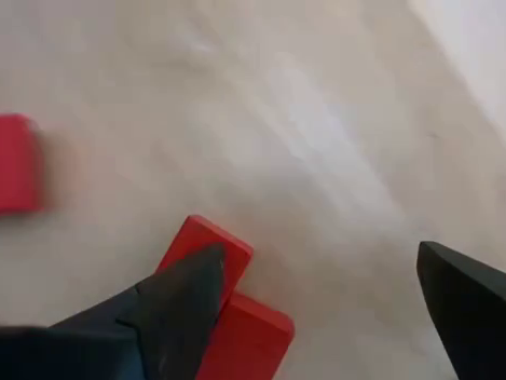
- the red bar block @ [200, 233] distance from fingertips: 0.040 metres
